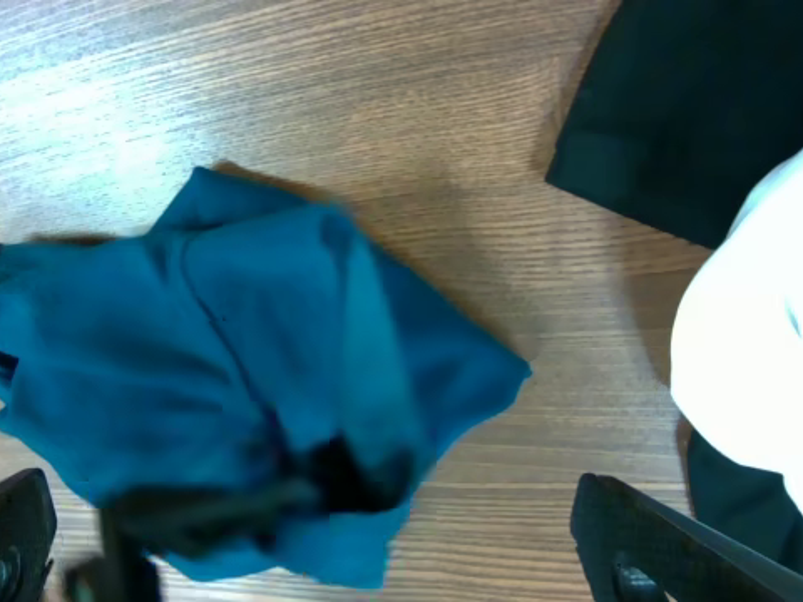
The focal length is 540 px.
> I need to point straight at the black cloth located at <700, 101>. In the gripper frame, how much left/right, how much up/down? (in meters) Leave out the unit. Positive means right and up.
0.149, 0.054
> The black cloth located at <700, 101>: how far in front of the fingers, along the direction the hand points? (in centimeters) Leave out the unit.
15.7
